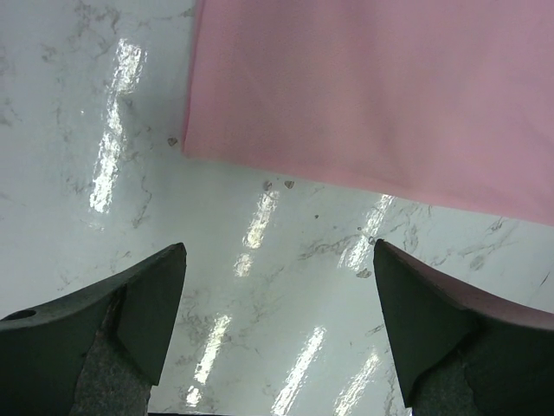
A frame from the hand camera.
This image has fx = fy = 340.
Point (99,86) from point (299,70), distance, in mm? 91 mm
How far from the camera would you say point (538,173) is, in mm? 230 mm
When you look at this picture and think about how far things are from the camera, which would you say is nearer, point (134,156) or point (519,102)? point (134,156)
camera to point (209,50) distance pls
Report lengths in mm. 152 mm
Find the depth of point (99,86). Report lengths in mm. 148 mm
